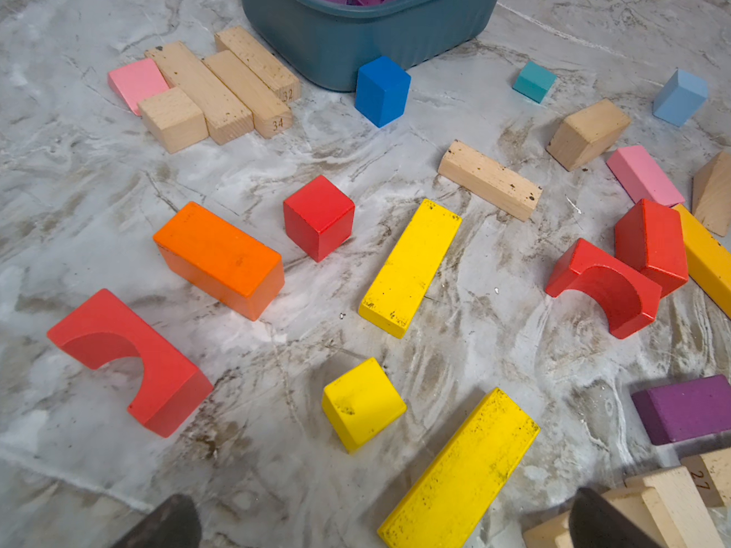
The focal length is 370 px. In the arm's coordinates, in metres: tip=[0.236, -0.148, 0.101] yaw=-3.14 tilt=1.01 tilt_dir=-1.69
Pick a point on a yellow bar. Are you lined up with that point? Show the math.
Yellow bar: at (459, 487)
Where the gripper would land if lowered vertically: (350, 517)
Gap right in the image ≈ 0.047 m
Gap up in the image ≈ 0.011 m
Image right, in the arm's axes = (cos(yaw), sin(yaw)) = (cos(-3.14), sin(-3.14)) = (-1.000, -0.002)
Image up, in the arm's axes = (-sin(yaw), cos(yaw)) = (0.002, -1.000)
Move = gap right × image right + gap up × image up = 0.047 × (-1.000, -0.002) + 0.011 × (0.002, -1.000) = (-0.047, -0.011) m
Goal = tip + move = (0.236, -0.148) + (-0.047, -0.011) = (0.189, -0.159) m
Distance to move = √((-0.047)² + (-0.011)²) = 0.048 m
Lined up (within 0.02 m)? 0.048 ≥ 0.02, so no
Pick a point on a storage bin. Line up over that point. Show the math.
Storage bin: at (365, 35)
Where the gripper would land if lowered vertically: (350, 517)
Gap right in the image ≈ -0.008 m (measured in the arm's xy plane; from this camera angle, the point appears right of the landing spot)
Gap up in the image ≈ 0.270 m
Image right, in the arm's axes = (cos(yaw), sin(yaw)) = (cos(-3.14), sin(-3.14)) = (-1.000, -0.002)
Image up, in the arm's axes = (-sin(yaw), cos(yaw)) = (0.002, -1.000)
Move = gap right × image right + gap up × image up = -0.008 × (-1.000, -0.002) + 0.270 × (0.002, -1.000) = (0.009, -0.270) m
Goal = tip + move = (0.236, -0.148) + (0.009, -0.270) = (0.245, -0.418) m
Distance to move = √(0.009² + (-0.270)²) = 0.270 m
Lined up before the move (within 0.02 m)? 0.270 ≥ 0.02, so no
